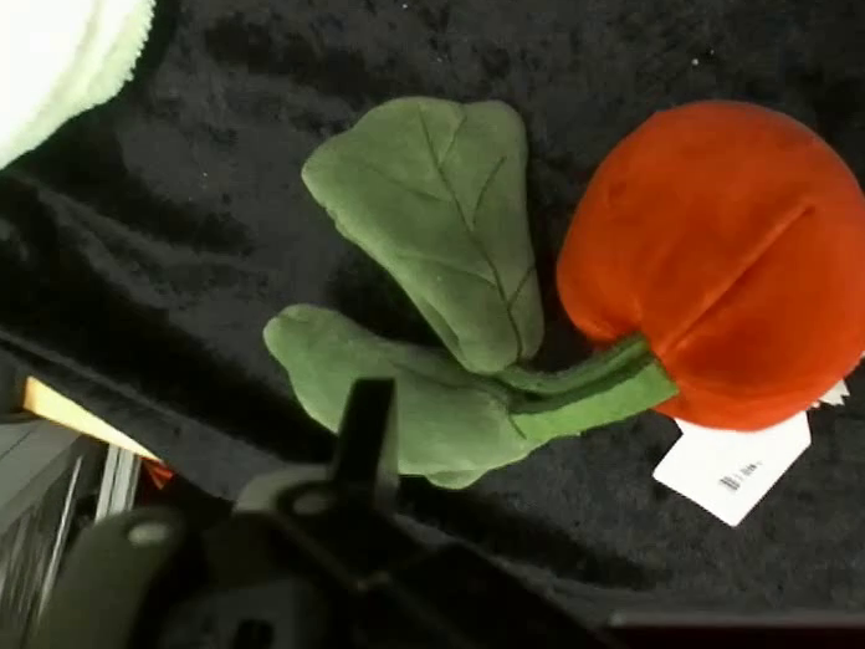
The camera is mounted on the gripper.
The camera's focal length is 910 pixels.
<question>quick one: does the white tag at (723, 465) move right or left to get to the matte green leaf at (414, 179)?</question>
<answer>left</answer>
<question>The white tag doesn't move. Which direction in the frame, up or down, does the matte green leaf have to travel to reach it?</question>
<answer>down</answer>
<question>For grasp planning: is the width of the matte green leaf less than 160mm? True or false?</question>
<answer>true</answer>
